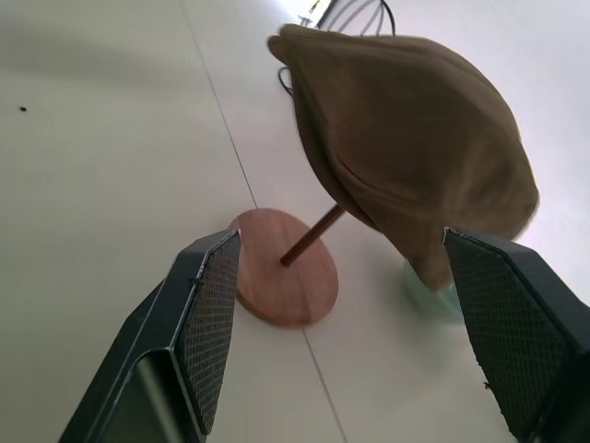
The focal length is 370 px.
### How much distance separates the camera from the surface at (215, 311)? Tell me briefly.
76 mm or so.

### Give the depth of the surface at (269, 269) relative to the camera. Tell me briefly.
382 mm, roughly.

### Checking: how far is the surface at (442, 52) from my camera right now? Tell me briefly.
Roughly 207 mm.

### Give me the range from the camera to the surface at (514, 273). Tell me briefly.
Estimated at 70 mm.

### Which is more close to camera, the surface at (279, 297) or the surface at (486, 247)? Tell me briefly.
The surface at (486, 247) is closer to the camera.

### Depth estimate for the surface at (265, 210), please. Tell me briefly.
It's about 425 mm away.

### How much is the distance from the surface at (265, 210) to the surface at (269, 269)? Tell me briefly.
The distance is about 77 mm.

